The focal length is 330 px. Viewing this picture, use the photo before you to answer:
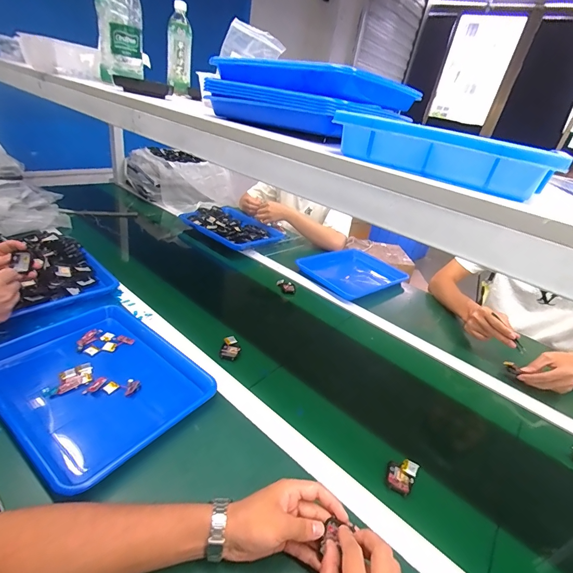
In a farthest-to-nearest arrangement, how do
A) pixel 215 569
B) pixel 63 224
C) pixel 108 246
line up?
pixel 108 246 → pixel 63 224 → pixel 215 569

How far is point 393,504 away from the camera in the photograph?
46.8 cm

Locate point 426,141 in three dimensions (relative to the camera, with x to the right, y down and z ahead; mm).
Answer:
(135, -139, 321)

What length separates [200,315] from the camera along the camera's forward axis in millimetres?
1071

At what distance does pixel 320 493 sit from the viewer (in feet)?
1.291

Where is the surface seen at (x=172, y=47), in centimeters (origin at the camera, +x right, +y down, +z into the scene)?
(-30.1, -63.1, 88.1)

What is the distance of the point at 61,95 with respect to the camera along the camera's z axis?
2.435 ft

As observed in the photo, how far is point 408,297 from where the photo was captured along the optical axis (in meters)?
1.034

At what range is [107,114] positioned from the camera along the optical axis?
0.595m

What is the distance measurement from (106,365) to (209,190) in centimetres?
93.4

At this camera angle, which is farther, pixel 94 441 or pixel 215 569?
pixel 94 441

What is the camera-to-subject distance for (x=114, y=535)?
334 mm

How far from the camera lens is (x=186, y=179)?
131.1 cm

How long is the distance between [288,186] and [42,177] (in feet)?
6.392

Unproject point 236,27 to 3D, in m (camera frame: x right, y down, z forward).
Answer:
(-0.086, -0.451, 0.580)

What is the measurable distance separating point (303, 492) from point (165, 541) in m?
0.154

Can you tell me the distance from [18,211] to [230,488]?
0.936m

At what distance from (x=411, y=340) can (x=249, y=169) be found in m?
0.566

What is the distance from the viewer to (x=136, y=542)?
13.18 inches

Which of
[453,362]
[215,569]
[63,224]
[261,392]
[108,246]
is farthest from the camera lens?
[108,246]

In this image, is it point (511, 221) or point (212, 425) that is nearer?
point (511, 221)

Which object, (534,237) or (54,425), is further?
(54,425)

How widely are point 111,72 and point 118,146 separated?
2.386ft
